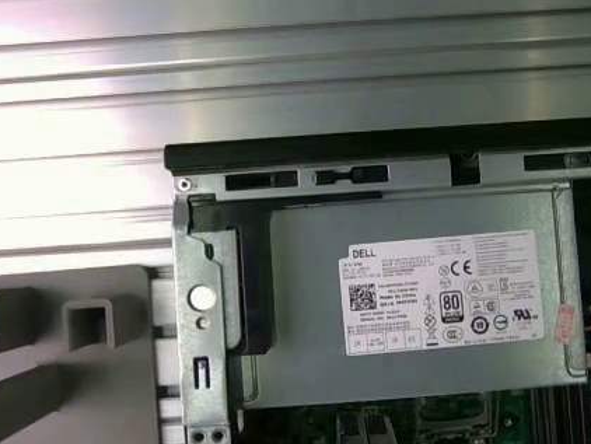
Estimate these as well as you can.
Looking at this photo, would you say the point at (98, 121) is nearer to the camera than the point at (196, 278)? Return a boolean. False
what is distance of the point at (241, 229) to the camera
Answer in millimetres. 206 mm.
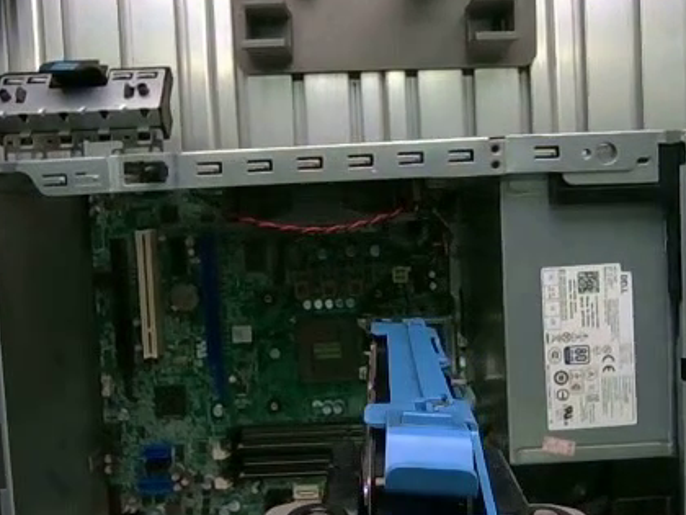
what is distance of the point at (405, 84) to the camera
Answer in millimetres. 449 mm.
